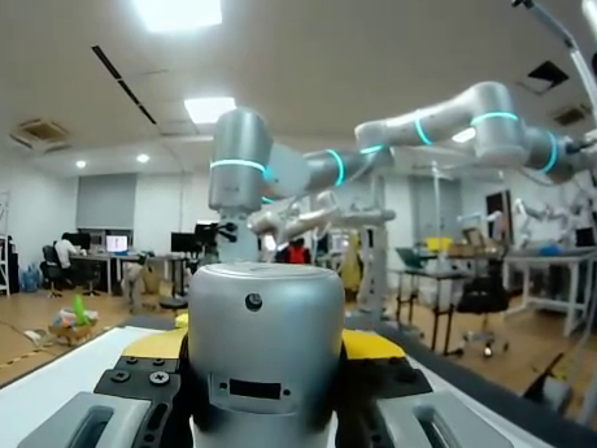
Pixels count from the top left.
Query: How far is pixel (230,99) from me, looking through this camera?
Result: ~286.7 cm
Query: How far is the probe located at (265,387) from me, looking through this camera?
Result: ~6.7 cm
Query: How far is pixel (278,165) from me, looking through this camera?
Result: ~52.9 cm
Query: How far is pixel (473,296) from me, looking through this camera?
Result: ~192.1 cm
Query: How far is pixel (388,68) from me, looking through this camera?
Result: ~235.6 cm
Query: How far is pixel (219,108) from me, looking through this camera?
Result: ~303.4 cm
